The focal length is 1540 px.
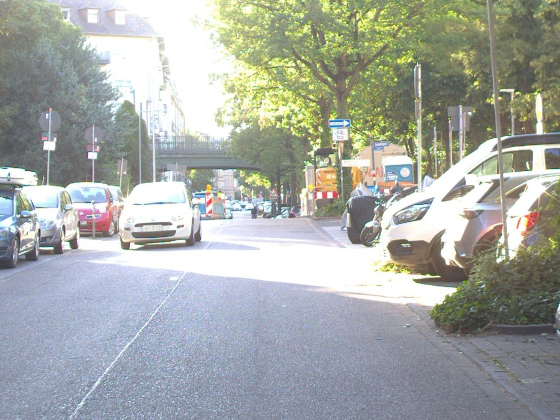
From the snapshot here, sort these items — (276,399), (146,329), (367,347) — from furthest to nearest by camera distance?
(146,329)
(367,347)
(276,399)

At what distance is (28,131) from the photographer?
236ft

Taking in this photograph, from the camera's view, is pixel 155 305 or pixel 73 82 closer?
pixel 155 305

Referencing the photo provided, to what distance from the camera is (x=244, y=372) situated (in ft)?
39.9

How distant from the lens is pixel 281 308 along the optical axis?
18351 millimetres

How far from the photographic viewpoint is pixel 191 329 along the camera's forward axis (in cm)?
1579

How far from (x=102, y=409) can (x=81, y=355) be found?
3343 millimetres

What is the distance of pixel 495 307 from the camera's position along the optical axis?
1461 cm

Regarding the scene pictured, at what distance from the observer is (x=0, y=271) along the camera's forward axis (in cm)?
2737

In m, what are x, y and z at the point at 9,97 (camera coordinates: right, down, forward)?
(-12.41, -5.13, 70.74)

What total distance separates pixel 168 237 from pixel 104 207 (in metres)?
7.80

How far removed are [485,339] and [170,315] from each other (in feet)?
14.6

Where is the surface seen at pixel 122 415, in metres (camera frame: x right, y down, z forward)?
(-1.03, 1.34, 10.10)

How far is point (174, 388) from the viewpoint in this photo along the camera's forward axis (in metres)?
11.4

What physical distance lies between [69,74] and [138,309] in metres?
55.9

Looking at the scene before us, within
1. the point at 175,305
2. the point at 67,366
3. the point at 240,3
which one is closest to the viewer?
the point at 67,366

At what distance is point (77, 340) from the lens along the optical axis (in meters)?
14.8

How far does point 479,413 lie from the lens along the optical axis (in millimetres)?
10177

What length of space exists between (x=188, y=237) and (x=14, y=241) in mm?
7645

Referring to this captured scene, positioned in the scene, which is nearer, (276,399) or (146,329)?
(276,399)

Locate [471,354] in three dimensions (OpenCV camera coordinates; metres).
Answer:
(1.68, 1.26, 13.44)

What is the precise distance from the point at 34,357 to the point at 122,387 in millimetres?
2482
